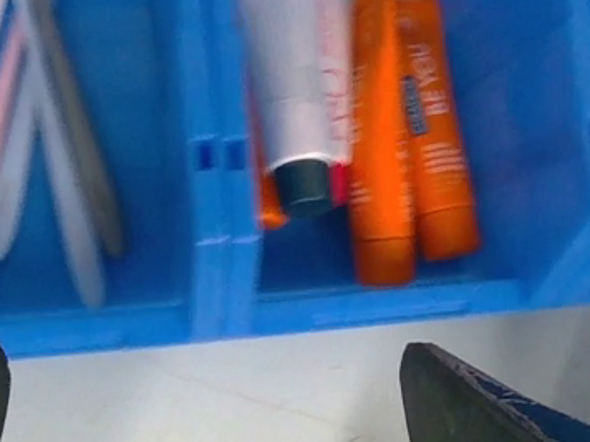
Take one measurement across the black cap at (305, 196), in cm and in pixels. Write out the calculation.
Physical span: about 2.6 cm
Edge pixels: (300, 161), (308, 217)
Span in the image = sqrt((308 - 300)^2 + (217 - 161)^2) = 57 px
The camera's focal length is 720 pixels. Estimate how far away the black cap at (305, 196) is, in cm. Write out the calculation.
Distance from the camera = focal length * physical span / span in the image = 720 * 2.6 / 57 = 32.8 cm
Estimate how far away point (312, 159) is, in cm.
30.9
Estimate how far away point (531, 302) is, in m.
0.321
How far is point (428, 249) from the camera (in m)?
0.352
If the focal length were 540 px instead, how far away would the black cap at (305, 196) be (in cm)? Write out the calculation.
Distance from the camera = focal length * physical span / span in the image = 540 * 2.6 / 57 = 24.6 cm
